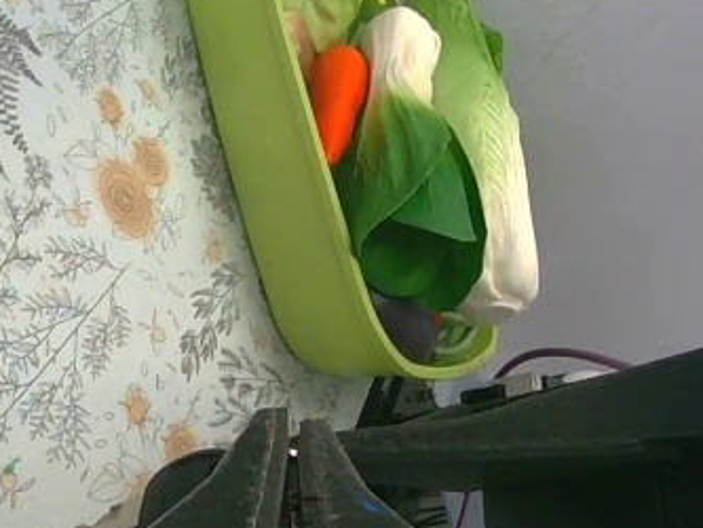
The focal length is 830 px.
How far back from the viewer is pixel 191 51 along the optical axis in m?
0.57

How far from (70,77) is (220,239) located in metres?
0.14

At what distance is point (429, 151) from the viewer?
0.52 metres

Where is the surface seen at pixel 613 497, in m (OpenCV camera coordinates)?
(0.062, 0.055, 0.196)

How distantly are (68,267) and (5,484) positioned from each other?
0.12 meters

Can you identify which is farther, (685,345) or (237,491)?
(685,345)

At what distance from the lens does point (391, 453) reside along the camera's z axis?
0.17 meters

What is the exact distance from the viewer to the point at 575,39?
2.477 ft

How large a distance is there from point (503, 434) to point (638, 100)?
2.154 ft

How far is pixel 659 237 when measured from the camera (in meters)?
0.81

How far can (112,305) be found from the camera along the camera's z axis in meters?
0.41

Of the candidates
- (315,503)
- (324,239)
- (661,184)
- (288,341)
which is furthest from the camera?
(661,184)

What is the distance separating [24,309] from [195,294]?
13.3 cm

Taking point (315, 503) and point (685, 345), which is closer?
point (315, 503)

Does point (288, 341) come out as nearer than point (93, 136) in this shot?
No

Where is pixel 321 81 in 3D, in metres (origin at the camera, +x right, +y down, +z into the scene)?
(-0.021, -0.124, 0.580)

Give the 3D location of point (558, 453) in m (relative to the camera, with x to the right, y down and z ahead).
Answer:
(0.043, 0.039, 0.171)

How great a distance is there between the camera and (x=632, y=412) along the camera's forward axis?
17.3cm

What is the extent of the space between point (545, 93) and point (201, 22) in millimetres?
352

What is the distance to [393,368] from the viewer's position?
0.52 m

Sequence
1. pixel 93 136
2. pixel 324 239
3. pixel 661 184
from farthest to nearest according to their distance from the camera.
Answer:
1. pixel 661 184
2. pixel 324 239
3. pixel 93 136

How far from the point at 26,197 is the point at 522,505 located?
0.917 ft

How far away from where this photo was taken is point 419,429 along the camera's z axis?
0.570ft
